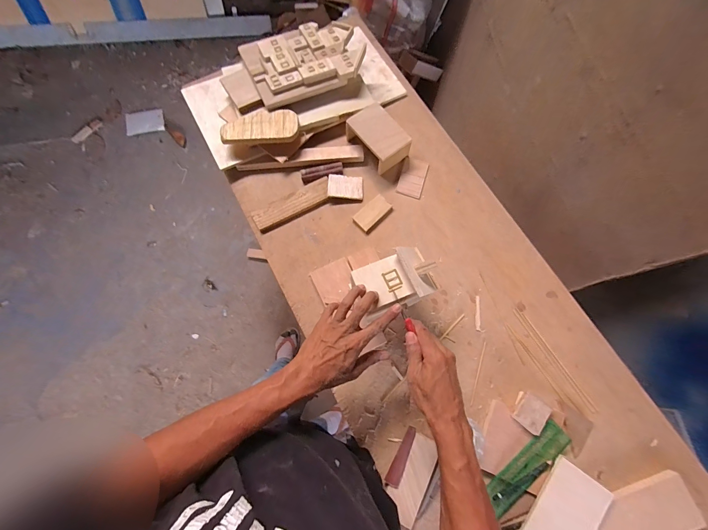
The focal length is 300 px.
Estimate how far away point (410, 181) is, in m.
0.706
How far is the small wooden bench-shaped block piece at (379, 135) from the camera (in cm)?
69.7
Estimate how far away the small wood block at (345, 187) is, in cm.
68.6
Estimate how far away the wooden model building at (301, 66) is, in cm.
71.0
